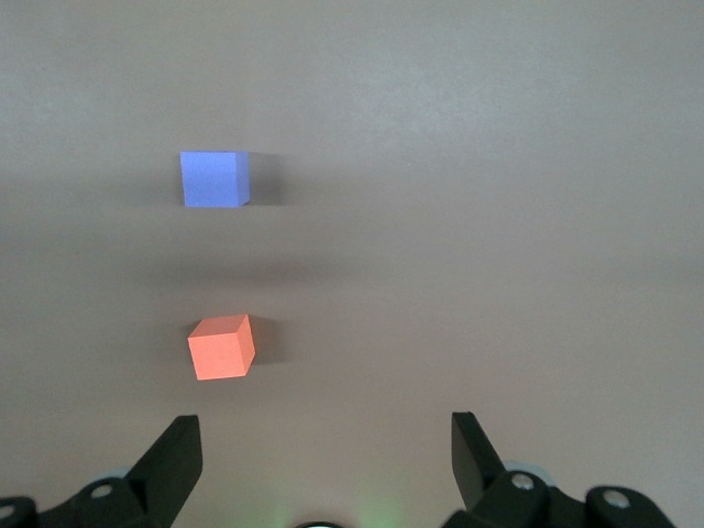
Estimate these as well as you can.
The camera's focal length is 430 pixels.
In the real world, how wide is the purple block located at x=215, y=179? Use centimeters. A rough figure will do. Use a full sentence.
For the purple block located at x=215, y=179, the width is 8 centimeters.
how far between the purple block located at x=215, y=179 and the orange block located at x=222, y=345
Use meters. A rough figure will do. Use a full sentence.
The straight-line distance between the purple block located at x=215, y=179 and the orange block located at x=222, y=345 is 0.20 meters.
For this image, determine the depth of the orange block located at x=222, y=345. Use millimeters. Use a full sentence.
From the lens, the orange block located at x=222, y=345 is about 522 millimeters away.
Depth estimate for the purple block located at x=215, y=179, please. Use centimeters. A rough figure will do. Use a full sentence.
Seen from the camera, the purple block located at x=215, y=179 lies at a depth of 46 centimeters.
